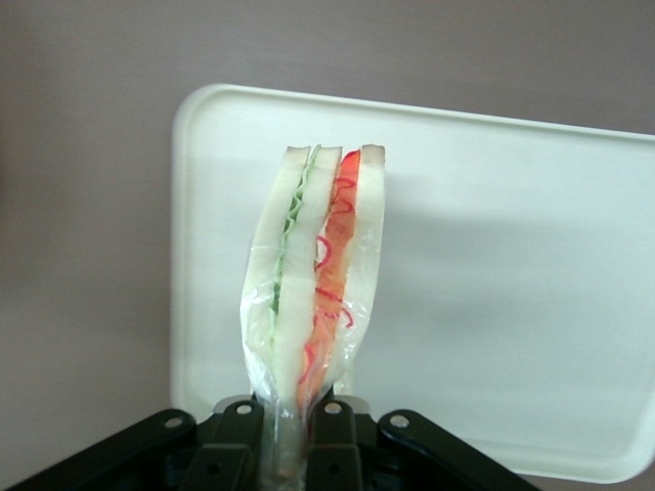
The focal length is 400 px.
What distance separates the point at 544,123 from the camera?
25.5 centimetres

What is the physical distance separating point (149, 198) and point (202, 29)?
0.389ft

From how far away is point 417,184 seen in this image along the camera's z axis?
0.271m

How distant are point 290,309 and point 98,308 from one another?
9.56 inches

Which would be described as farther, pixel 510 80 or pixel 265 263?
pixel 510 80

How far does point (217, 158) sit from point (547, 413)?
31.8 cm

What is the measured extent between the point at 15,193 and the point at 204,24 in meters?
0.183

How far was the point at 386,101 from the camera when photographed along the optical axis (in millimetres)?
259

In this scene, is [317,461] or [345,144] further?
[345,144]

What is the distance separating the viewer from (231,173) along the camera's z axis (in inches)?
10.81

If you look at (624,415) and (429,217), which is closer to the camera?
(429,217)

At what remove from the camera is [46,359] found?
32.1 cm

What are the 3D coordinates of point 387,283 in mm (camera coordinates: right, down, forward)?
(42, 24, 290)

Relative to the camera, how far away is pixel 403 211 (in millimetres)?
276

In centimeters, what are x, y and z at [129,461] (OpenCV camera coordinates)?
(-4.8, 5.1, 9.5)

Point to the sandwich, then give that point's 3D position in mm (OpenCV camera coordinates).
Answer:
[313, 298], at (-6, 16, 134)

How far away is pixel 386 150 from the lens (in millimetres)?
266

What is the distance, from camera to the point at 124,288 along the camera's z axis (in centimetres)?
30.1
